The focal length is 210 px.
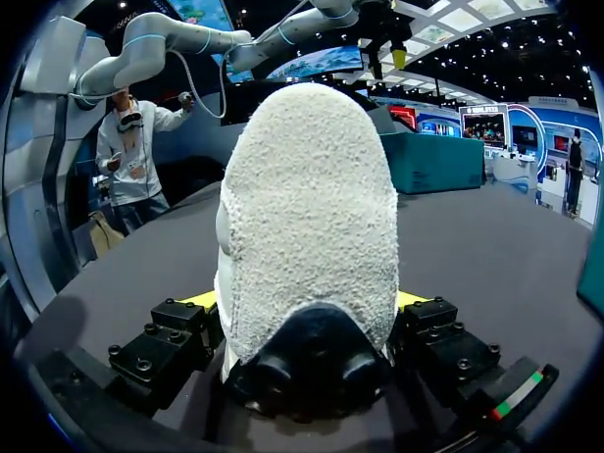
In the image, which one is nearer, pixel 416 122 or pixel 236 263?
pixel 236 263

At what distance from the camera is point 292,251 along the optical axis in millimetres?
59

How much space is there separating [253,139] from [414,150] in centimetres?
43.7

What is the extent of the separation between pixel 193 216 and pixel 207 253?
0.212m

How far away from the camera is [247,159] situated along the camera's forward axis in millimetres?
61

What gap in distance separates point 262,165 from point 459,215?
355mm

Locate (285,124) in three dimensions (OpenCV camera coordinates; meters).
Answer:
(-0.005, -0.032, 0.059)

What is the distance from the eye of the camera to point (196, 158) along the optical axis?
2.350 metres

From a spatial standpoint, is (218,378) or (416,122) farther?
(416,122)

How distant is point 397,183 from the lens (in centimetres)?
45.5

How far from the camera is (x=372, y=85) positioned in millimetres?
5225

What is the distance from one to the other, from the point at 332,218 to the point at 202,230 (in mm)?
315

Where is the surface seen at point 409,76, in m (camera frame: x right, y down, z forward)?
(3.552, -4.889, 4.856)

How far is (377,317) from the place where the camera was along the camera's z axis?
0.207ft

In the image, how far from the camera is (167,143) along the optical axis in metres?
2.199

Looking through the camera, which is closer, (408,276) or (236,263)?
(236,263)

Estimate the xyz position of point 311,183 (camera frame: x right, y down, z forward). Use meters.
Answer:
(0.003, -0.012, 0.060)

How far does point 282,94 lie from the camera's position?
6.0cm

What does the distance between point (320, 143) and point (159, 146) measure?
3060mm

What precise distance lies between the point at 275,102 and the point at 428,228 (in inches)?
10.55

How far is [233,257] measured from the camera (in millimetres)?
62

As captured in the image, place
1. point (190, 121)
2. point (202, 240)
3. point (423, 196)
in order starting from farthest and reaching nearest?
point (190, 121), point (423, 196), point (202, 240)

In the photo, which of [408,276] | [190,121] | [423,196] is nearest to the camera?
[408,276]
